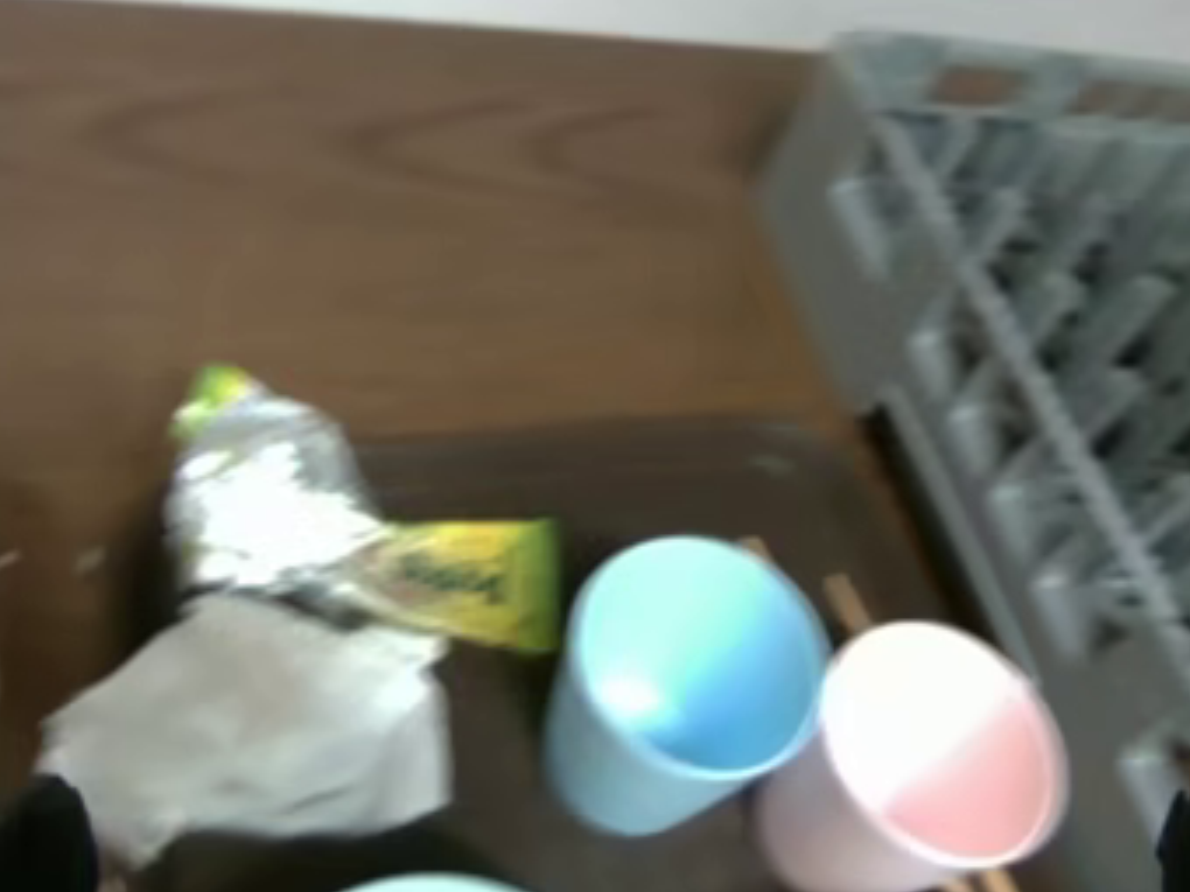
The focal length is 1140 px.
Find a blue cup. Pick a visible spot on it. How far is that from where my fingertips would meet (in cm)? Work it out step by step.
Where the fingertips would meet: at (627, 839), depth ~ 9.5 cm
Blue cup: at (680, 715), depth ~ 39.5 cm
Ahead = object depth - fingertip depth = 39.5 - 9.5 = 30.0 cm
Right of the fingertips ~ 1.5 cm
Down from the fingertips ~ 6.3 cm
Distance = sqrt(ahead**2 + right**2 + down**2) = sqrt(30.0**2 + 1.5**2 + 6.3**2) = 30.7 cm
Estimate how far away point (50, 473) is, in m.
0.40
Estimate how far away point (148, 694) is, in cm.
33.7
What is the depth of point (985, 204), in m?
0.64
